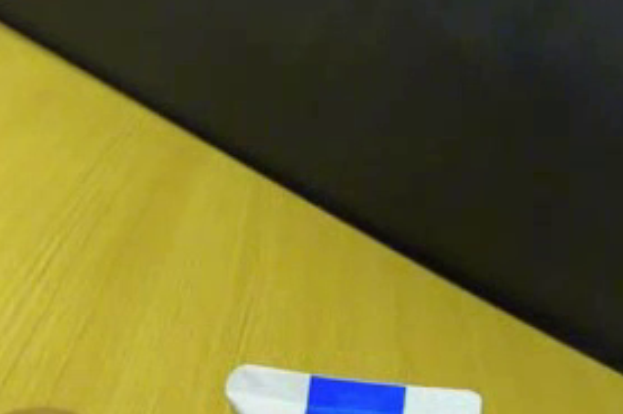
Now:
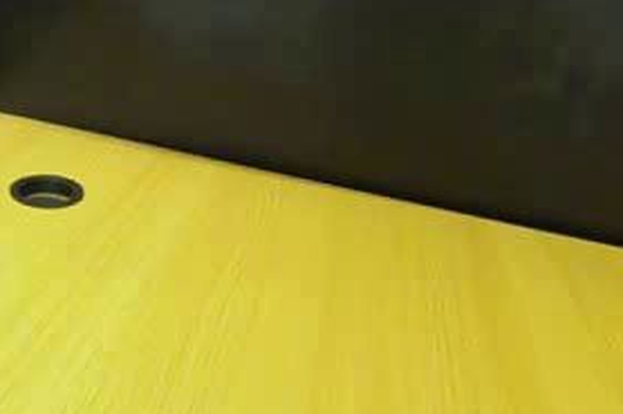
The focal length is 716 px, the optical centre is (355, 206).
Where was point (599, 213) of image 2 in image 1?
[323, 178]
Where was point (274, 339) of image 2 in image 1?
out of view
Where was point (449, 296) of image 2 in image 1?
[82, 213]
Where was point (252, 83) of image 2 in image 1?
out of view
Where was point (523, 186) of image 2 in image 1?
[248, 125]
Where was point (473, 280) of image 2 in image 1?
[124, 205]
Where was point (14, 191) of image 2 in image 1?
out of view
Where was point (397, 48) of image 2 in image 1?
out of view
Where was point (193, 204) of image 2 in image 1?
out of view
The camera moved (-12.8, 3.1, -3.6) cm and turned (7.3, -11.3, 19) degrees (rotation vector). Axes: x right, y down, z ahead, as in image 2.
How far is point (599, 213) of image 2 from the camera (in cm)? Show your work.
Same point in image 1: (323, 178)
Lens distortion: too large to triangulate
Estimated depth ≈ 62.5 cm
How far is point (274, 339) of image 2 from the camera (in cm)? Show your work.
Same point in image 1: out of view, so can't triangulate
Estimated depth ≈ 37.6 cm
